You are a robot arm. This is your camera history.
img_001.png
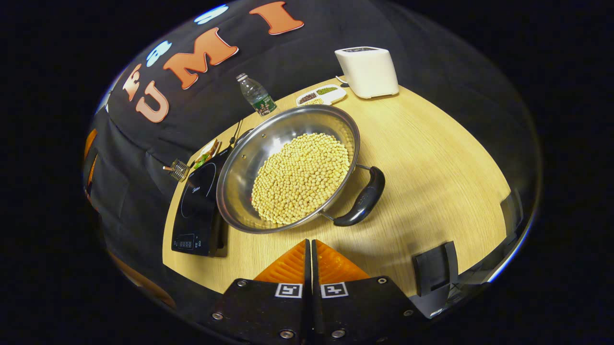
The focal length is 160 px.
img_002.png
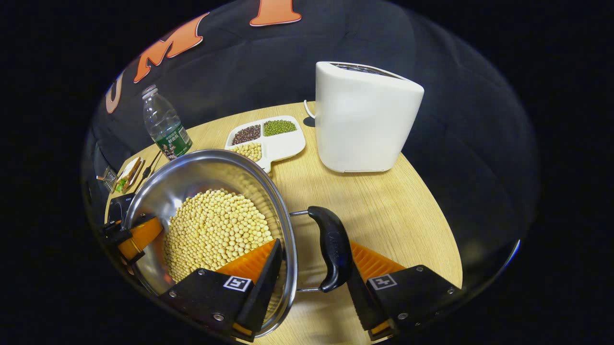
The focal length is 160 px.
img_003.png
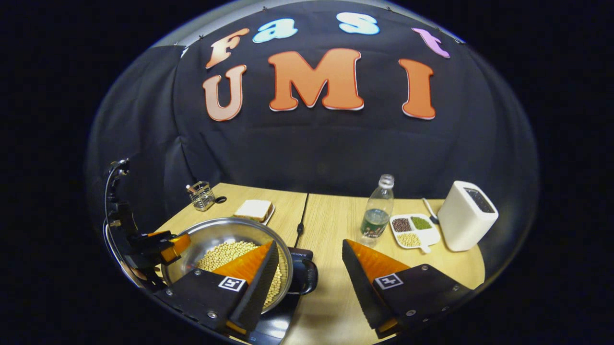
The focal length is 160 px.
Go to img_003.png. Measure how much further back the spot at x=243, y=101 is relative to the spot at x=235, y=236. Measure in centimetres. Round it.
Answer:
around 25 centimetres
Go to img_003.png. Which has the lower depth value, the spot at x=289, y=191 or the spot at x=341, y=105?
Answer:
the spot at x=341, y=105
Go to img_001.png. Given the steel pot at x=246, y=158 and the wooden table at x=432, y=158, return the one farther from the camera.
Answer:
the steel pot
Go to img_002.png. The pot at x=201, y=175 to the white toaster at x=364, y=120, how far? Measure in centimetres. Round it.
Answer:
around 22 centimetres
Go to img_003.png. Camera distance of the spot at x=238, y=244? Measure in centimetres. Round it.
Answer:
around 27 centimetres
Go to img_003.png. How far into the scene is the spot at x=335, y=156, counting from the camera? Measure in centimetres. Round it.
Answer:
around 60 centimetres
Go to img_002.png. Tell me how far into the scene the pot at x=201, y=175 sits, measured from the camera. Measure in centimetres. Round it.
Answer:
around 18 centimetres
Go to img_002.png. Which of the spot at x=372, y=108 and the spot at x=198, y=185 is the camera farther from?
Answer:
the spot at x=198, y=185
